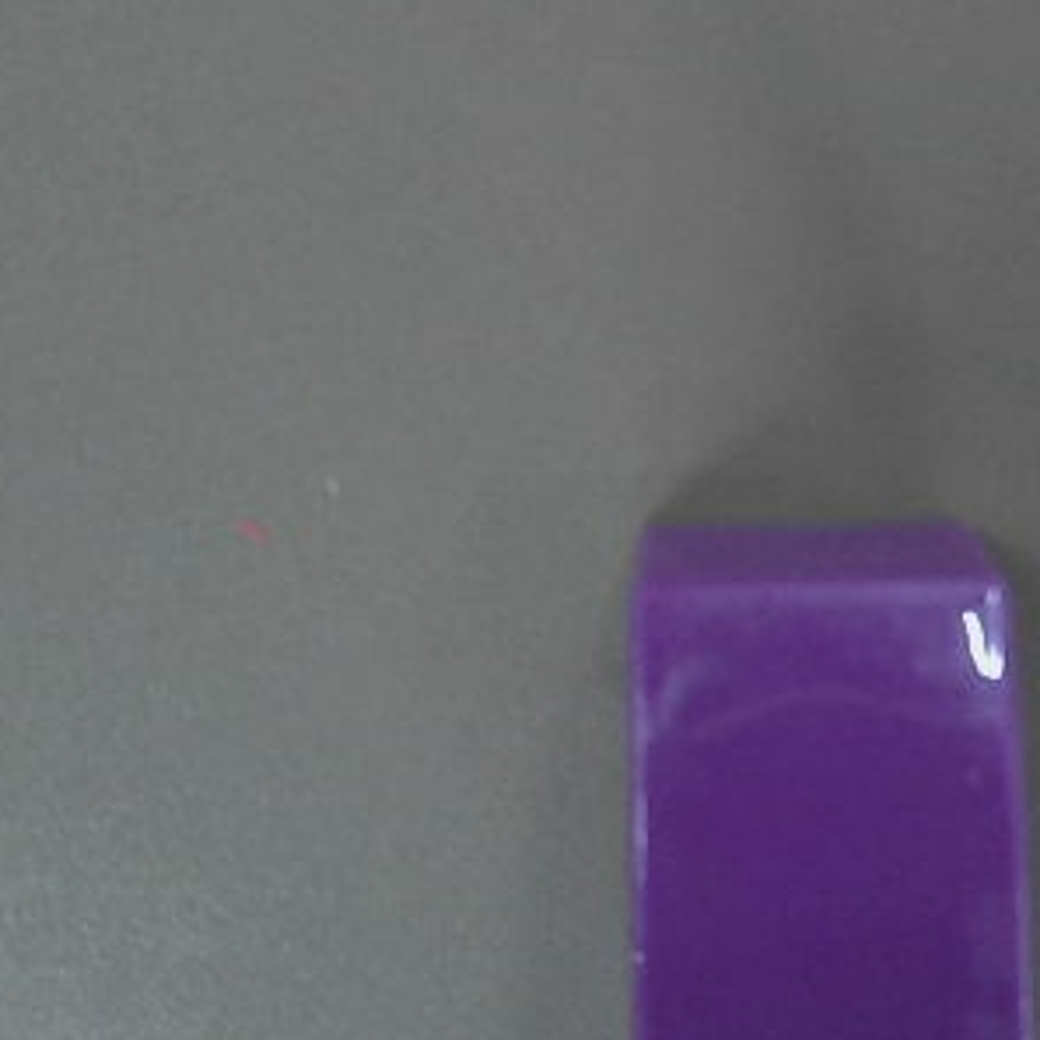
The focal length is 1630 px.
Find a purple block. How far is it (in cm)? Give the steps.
Location: (831, 933)
Endpoints: (639, 903), (1024, 903)
Apparent size = 1024 - 639 = 385 px
Physical size ≈ 3.3 cm
Distance = focal length × physical size / apparent size = 1630 × 3.3 / 385 = 14.0 cm
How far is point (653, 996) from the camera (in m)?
0.139
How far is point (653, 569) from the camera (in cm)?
14.6
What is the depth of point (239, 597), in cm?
16.7
